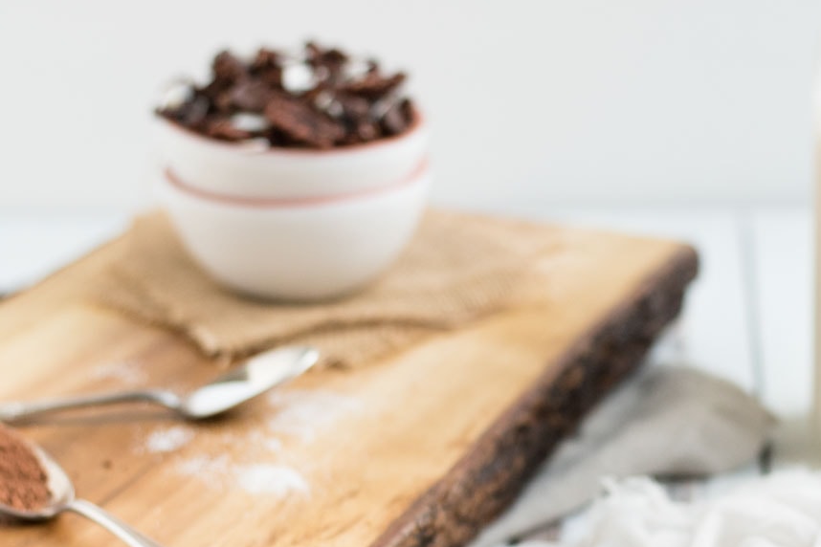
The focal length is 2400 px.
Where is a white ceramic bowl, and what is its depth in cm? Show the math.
Pixel: (288, 164)
Opposite edges: (160, 164), (423, 164)
Apparent size = 423 − 160 = 263 px
Physical size ≈ 10.4 cm
Depth = focal length × physical size / apparent size = 2400 × 10.4 / 263 = 94.9 cm
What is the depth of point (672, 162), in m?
1.270
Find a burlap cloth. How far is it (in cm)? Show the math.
Pixel: (351, 325)
Opposite edges: (100, 303), (543, 276)
Apparent size = √((543 − 100)² + (303 − 276)²) = 444 px
Physical size ≈ 18.7 cm
Depth = focal length × physical size / apparent size = 2400 × 18.7 / 444 = 101.1 cm
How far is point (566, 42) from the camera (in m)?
1.237
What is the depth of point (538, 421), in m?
0.943
